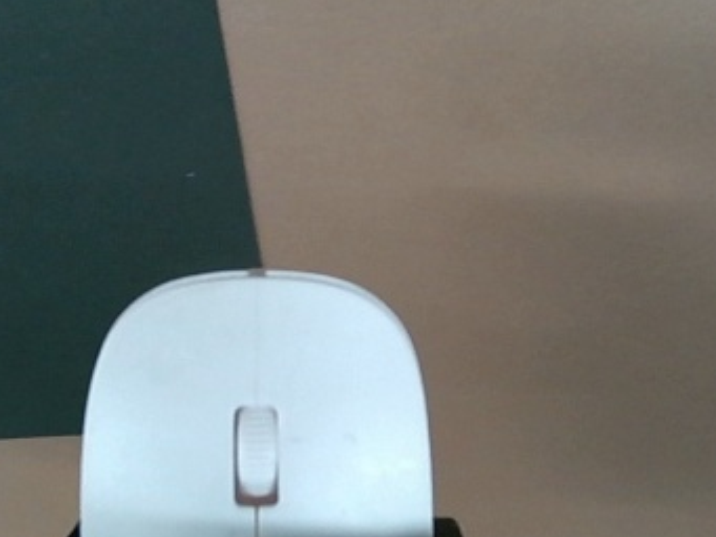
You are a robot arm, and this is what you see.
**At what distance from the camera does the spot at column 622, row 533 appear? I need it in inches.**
12.9 in

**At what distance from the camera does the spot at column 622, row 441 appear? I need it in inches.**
12.5 in

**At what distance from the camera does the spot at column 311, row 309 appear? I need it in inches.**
5.1 in

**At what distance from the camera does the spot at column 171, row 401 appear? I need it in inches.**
5.0 in

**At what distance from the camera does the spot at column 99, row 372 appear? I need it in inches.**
5.0 in

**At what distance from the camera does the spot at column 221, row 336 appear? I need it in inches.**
5.0 in

